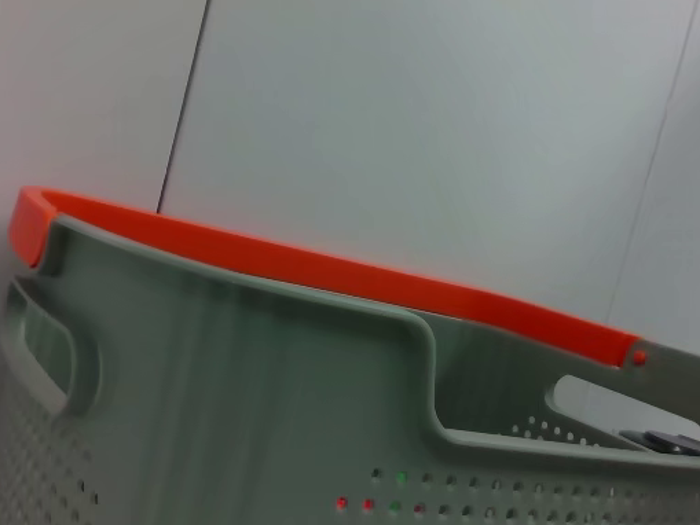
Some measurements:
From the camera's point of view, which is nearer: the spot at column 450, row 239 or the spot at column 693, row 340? the spot at column 450, row 239
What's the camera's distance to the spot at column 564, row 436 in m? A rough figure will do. 0.56 meters
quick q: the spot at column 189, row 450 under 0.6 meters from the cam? yes
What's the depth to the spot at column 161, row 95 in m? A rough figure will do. 0.48 meters
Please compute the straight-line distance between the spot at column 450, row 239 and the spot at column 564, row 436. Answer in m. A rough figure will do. 0.15 meters
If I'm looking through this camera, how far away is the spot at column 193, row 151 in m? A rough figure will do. 0.50 meters
